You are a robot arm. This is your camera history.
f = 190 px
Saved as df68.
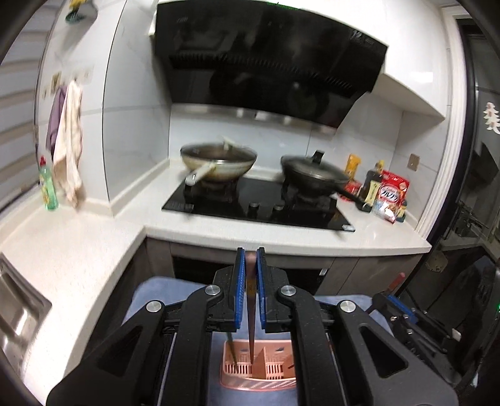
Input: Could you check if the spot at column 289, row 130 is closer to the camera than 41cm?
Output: No
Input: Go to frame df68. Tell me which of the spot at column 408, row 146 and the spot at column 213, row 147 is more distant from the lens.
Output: Of the pair the spot at column 408, row 146 and the spot at column 213, row 147, the one farther out is the spot at column 408, row 146.
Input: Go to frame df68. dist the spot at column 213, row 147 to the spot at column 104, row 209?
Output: In the real scene, the spot at column 213, row 147 and the spot at column 104, row 209 are separated by 48.7cm, point to point.
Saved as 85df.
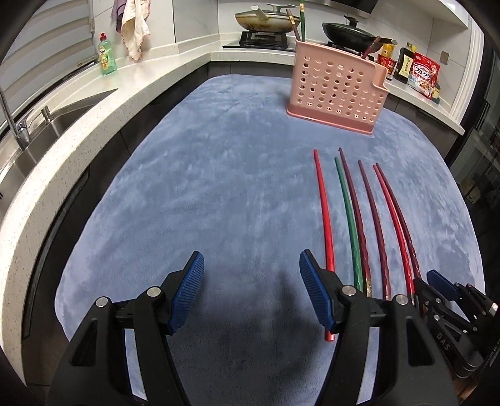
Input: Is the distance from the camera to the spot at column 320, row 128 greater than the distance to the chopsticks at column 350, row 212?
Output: Yes
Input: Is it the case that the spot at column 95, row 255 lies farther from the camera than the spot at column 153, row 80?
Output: No
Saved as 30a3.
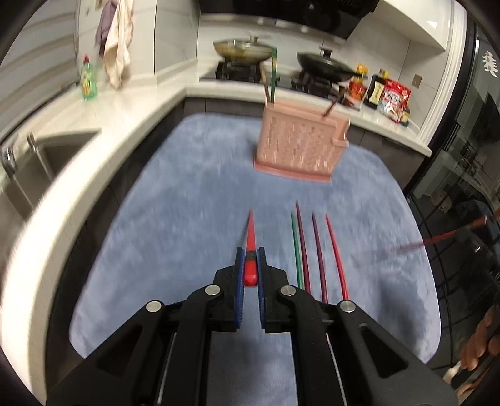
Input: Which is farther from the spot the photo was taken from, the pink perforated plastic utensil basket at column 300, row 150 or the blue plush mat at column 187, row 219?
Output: In this photo, of the pink perforated plastic utensil basket at column 300, row 150 and the blue plush mat at column 187, row 219, the more distant one is the pink perforated plastic utensil basket.
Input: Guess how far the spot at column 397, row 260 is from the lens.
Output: The spot at column 397, row 260 lies at roughly 30.2cm from the camera.
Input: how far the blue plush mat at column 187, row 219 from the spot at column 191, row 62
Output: Taking depth into account, the blue plush mat at column 187, row 219 and the spot at column 191, row 62 are 106.6cm apart.
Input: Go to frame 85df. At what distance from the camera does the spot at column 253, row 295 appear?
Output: The z-distance from the camera to the spot at column 253, row 295 is 14.9cm.
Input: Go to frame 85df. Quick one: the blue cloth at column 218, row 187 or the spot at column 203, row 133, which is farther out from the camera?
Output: Measured from the camera, the farther of the spot at column 203, row 133 and the blue cloth at column 218, row 187 is the spot at column 203, row 133.
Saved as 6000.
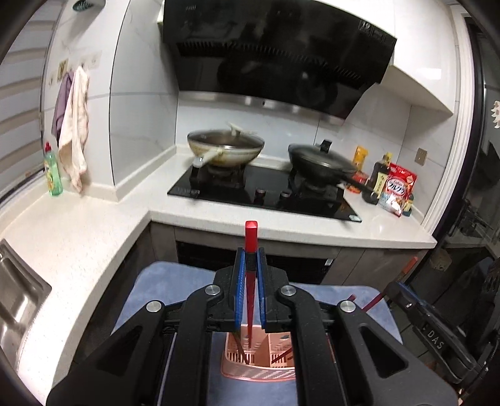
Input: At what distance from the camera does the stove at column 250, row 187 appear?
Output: As far as I can tell, the stove at column 250, row 187 is 78.5cm from the camera.
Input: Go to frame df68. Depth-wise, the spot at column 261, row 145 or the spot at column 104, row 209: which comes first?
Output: Comparing how far the spot at column 261, row 145 and the spot at column 104, row 209 are from the camera, the nearer is the spot at column 104, row 209.
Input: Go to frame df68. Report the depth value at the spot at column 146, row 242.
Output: Looking through the camera, the spot at column 146, row 242 is about 58.7cm away.
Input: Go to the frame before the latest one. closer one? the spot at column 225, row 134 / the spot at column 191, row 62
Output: Between the spot at column 191, row 62 and the spot at column 225, row 134, the nearer to the camera turns out to be the spot at column 225, row 134.
